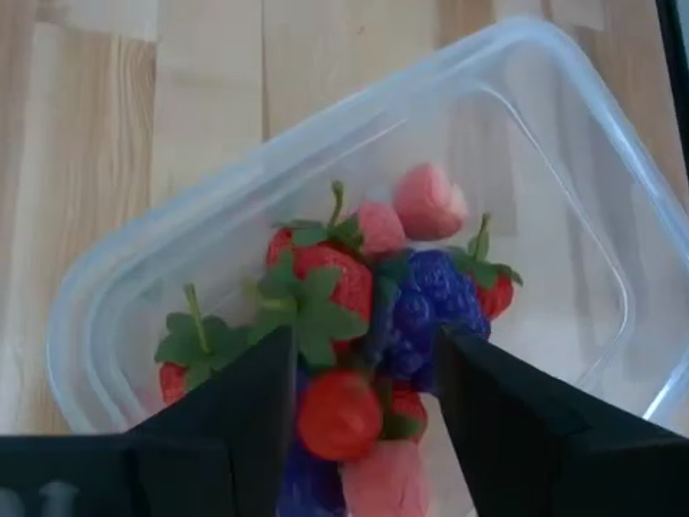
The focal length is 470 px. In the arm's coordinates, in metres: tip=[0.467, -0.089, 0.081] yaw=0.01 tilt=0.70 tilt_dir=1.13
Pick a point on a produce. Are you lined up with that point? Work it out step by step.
Produce: at (349, 293)
Where the gripper would land, going straight down: (325, 352)
Error right in the picture ~ 0.008 m
Error up in the picture ~ 0.017 m
Picture right, in the arm's axes = (cos(yaw), sin(yaw)) = (cos(0.01), sin(0.01)) = (1.000, 0.010)
Picture up, in the arm's axes = (-sin(yaw), cos(yaw)) = (-0.010, 1.000)
Move = error right * picture right + error up * picture up = 0.008 * (1.000, 0.010) + 0.017 * (-0.010, 1.000) = (0.008, 0.017) m
Goal = tip + move = (0.467, -0.089) + (0.008, 0.017) = (0.475, -0.072) m
Length of the move = sqrt(0.008**2 + 0.017**2) = 0.019 m
Lined up (within 0.02 m)? 0.019 < 0.02, so yes
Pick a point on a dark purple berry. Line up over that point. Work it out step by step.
Dark purple berry: at (427, 310)
Where the gripper would land, going straight down: (325, 352)
Error right in the picture ~ 0.037 m
Error up in the picture ~ 0.015 m
Picture right, in the arm's axes = (cos(yaw), sin(yaw)) = (cos(0.01), sin(0.01)) = (1.000, 0.010)
Picture up, in the arm's axes = (-sin(yaw), cos(yaw)) = (-0.010, 1.000)
Move = error right * picture right + error up * picture up = 0.037 * (1.000, 0.010) + 0.015 * (-0.010, 1.000) = (0.037, 0.015) m
Goal = tip + move = (0.467, -0.089) + (0.037, 0.015) = (0.504, -0.074) m
Length of the move = sqrt(0.037**2 + 0.015**2) = 0.040 m
Lined up to begin with (within 0.02 m)? 0.040 >= 0.02, so no
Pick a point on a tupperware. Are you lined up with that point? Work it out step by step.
Tupperware: at (602, 216)
Where the gripper would land, going straight down: (325, 352)
Error right in the picture ~ 0.183 m
Error up in the picture ~ 0.083 m
Picture right, in the arm's axes = (cos(yaw), sin(yaw)) = (cos(0.01), sin(0.01)) = (1.000, 0.010)
Picture up, in the arm's axes = (-sin(yaw), cos(yaw)) = (-0.010, 1.000)
Move = error right * picture right + error up * picture up = 0.183 * (1.000, 0.010) + 0.083 * (-0.010, 1.000) = (0.182, 0.085) m
Goal = tip + move = (0.467, -0.089) + (0.182, 0.085) = (0.649, -0.004) m
Length of the move = sqrt(0.182**2 + 0.085**2) = 0.201 m
Lined up (within 0.02 m)? 0.201 >= 0.02, so no
